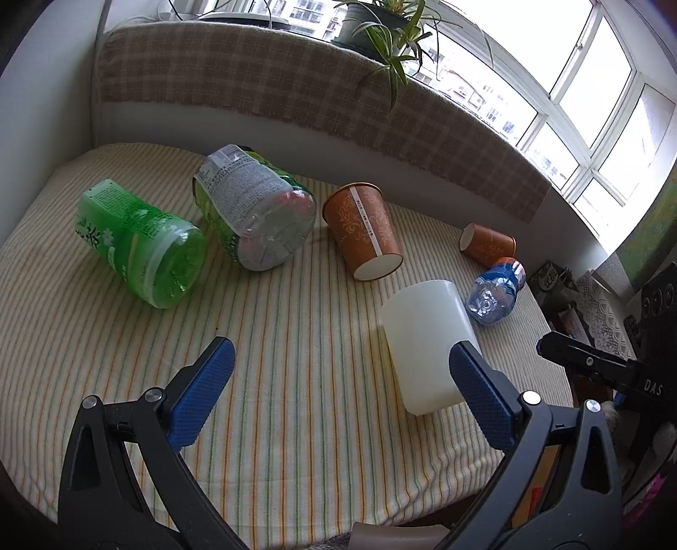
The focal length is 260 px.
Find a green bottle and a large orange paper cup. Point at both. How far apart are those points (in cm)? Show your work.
Green bottle: pixel (151, 247), depth ~ 12.8 cm
Large orange paper cup: pixel (356, 214), depth ~ 24.4 cm
Offset in the image plane ~ 13.5 cm
Depth offset = 24.4 - 12.8 = 11.6 cm
Straight-line distance = sqrt(offset in the image plane**2 + depth offset**2) = sqrt(13.5**2 + 11.6**2) = 17.8 cm
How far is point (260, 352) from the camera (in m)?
0.177
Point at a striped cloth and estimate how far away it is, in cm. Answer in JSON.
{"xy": [309, 445], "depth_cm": 14.5}
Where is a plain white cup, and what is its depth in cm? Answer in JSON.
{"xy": [424, 320], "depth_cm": 18.2}
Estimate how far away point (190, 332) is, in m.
0.164
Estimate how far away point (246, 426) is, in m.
0.139
